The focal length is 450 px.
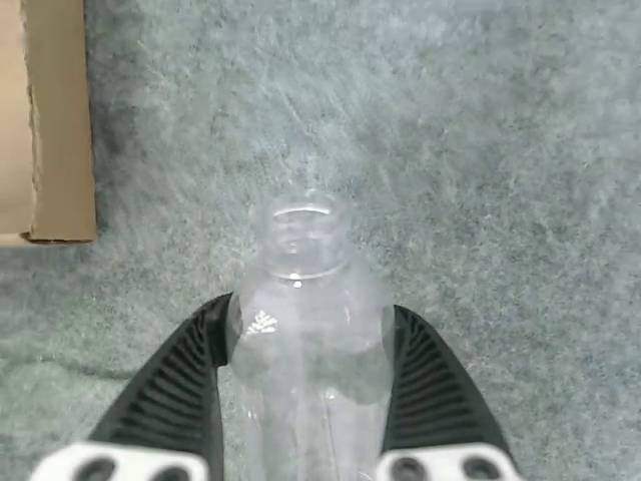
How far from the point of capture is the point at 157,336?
0.222 m

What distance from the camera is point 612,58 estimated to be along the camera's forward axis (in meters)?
0.224

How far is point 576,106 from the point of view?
223mm

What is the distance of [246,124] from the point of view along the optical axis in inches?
8.81

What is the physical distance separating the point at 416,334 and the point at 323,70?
15.6 cm

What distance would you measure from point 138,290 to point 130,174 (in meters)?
0.057

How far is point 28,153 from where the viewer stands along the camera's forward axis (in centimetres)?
22.5

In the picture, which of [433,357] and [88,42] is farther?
[88,42]

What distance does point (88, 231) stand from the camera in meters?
0.210

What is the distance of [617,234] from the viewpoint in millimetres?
221

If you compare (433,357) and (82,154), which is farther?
(82,154)

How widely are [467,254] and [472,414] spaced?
0.468 feet

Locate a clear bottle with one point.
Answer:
(301, 252)

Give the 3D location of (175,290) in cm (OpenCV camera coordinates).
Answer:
(-7.6, 2.4, 22.2)

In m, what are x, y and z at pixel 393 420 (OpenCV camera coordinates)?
(0.013, 0.036, 0.090)

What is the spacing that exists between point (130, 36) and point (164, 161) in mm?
65

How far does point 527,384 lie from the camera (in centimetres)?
21.9
